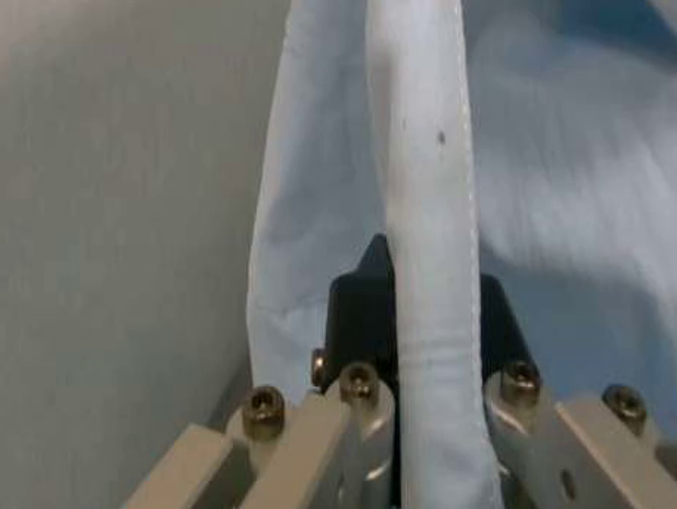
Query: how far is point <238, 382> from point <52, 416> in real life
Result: around 26.4 cm
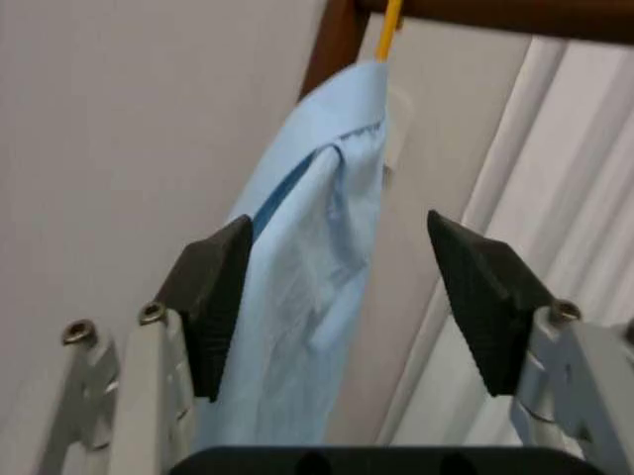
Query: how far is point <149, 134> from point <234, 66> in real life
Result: around 11.5 cm
